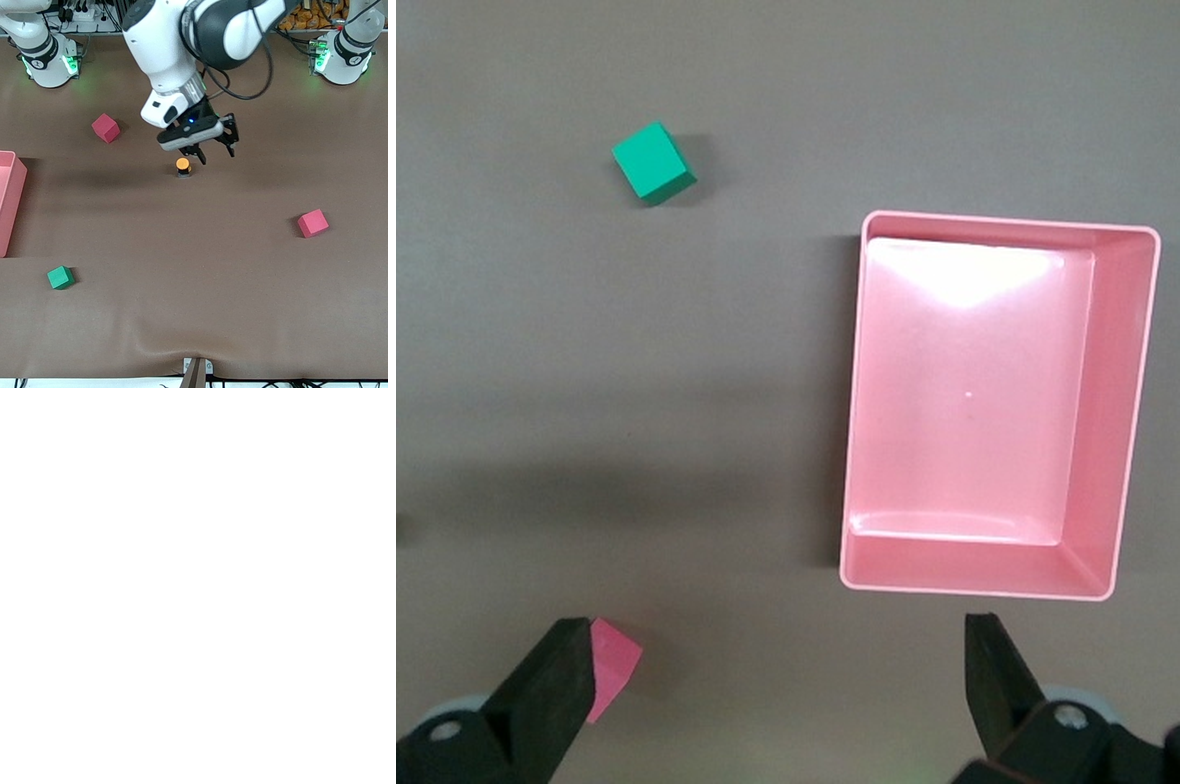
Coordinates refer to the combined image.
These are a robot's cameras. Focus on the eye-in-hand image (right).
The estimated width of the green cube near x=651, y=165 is 5 cm.
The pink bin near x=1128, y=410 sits 54 cm from the camera.
